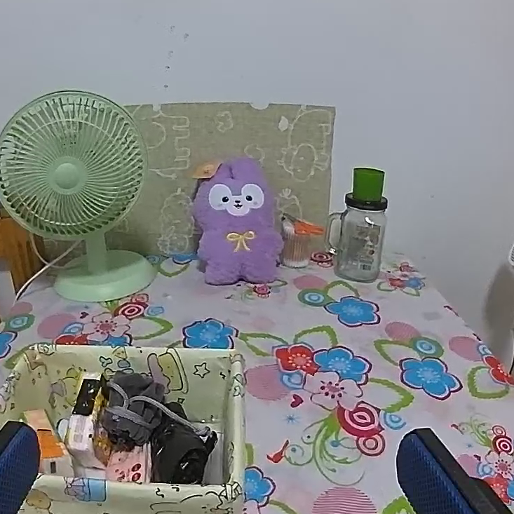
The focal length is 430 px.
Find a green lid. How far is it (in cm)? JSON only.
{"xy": [364, 177], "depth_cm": 63.6}
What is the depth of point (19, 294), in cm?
66.5
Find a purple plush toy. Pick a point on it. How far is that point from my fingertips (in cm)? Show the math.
Where the fingertips would meet: at (214, 414), depth ≈ 13.1 cm
Purple plush toy: at (240, 244), depth ≈ 67.9 cm
Forward = object depth − fingertip depth = 67.9 − 13.1 = 54.8 cm
Right of the fingertips ≈ 4.0 cm
Down from the fingertips ≈ -12.6 cm
Distance = √(forward² + right² + down²) = √(54.8² + 4.0² + (-12.6)²) = 56.4 cm
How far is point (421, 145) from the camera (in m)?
0.740
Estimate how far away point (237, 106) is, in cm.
70.5
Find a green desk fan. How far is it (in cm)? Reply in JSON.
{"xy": [69, 158], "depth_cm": 51.4}
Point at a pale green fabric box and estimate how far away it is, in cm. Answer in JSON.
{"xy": [80, 512], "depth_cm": 25.6}
